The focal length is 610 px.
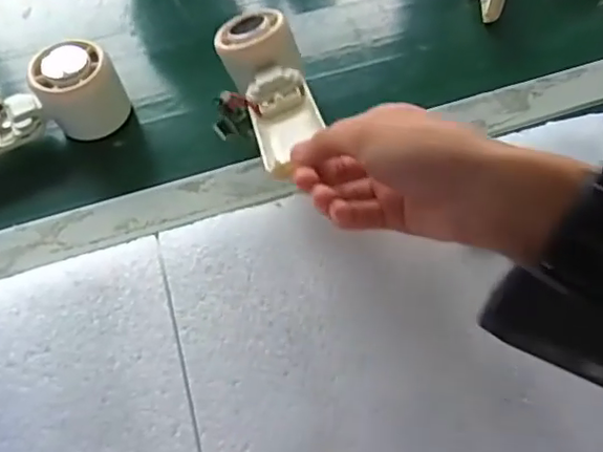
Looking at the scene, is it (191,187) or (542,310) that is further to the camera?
(191,187)

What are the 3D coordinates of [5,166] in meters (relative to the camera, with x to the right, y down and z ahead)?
(-0.218, -0.046, 0.483)

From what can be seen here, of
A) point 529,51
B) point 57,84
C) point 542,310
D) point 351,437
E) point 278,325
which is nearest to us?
point 542,310

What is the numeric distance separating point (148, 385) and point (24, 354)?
74 mm

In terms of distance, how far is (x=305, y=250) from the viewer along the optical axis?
376mm

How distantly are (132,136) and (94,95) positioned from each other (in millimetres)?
46

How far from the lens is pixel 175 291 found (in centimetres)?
36.9

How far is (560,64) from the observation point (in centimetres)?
48.8

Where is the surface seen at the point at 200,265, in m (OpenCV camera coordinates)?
(-0.059, 0.023, 0.376)

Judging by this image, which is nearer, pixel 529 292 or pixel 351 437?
pixel 529 292

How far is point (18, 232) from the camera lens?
44.1cm

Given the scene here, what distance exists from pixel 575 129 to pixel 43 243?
1.246 feet

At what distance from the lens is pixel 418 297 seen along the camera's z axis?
13.62 inches

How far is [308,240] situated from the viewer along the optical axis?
0.38 meters

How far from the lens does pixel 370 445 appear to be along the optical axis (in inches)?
12.57

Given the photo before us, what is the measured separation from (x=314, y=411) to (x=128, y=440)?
0.10 metres

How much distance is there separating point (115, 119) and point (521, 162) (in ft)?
1.06

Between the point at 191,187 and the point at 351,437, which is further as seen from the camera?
the point at 191,187

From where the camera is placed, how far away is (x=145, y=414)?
13.27 inches

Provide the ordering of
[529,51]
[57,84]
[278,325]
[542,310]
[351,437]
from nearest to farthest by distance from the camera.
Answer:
[542,310] → [351,437] → [278,325] → [57,84] → [529,51]

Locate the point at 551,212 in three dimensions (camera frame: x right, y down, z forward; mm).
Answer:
(112, -6, 262)

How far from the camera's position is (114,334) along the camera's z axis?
36.0 cm

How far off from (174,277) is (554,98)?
1.071 feet
